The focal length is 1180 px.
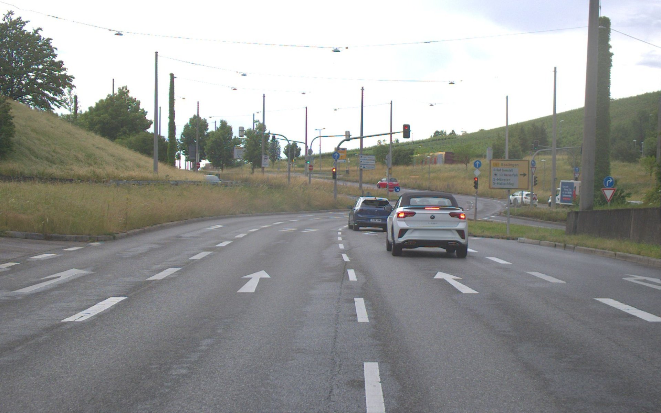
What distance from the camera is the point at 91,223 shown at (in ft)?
109

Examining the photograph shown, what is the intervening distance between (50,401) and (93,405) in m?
0.39

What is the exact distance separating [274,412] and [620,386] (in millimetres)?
2751

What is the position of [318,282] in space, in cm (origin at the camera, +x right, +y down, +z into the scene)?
(-15, 123, 1822)

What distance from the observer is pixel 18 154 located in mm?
77712

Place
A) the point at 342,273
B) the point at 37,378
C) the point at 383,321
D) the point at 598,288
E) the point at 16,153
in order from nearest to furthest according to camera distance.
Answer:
1. the point at 37,378
2. the point at 383,321
3. the point at 598,288
4. the point at 342,273
5. the point at 16,153

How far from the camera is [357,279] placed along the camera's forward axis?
18980 millimetres

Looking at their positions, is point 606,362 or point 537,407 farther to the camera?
point 606,362

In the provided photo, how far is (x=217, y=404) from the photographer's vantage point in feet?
26.1

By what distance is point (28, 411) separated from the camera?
776 centimetres

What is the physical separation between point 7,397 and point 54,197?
27.5m

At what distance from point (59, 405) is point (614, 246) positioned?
24.5 m

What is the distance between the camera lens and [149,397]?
326 inches

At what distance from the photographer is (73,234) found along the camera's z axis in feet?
105

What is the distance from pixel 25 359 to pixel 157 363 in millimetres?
1138

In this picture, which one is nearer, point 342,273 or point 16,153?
point 342,273

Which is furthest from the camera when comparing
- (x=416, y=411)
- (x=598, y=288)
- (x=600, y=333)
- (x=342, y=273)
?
(x=342, y=273)

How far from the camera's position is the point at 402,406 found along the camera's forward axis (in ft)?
26.2

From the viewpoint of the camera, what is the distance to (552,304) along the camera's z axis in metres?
15.0

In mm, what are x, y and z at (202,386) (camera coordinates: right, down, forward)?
(-923, 1347, 8685)

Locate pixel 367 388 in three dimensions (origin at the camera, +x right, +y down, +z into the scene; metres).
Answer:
(0.29, 1.37, 8.74)

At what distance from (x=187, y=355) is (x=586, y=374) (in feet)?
11.2

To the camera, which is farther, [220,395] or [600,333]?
[600,333]
